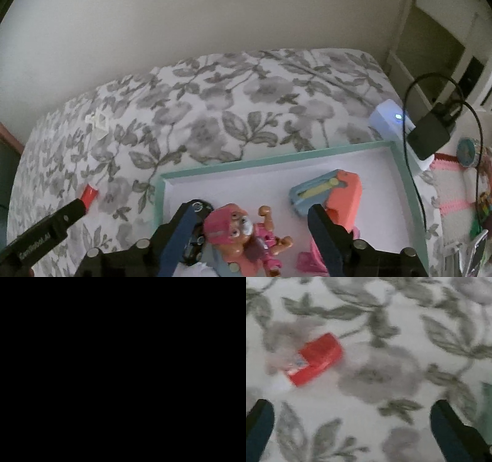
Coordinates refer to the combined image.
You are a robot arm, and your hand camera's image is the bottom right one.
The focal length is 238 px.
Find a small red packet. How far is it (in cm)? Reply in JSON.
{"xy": [315, 360], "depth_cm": 19.1}
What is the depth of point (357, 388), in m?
0.20
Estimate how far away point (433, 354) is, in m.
0.22
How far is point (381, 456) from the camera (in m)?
0.18
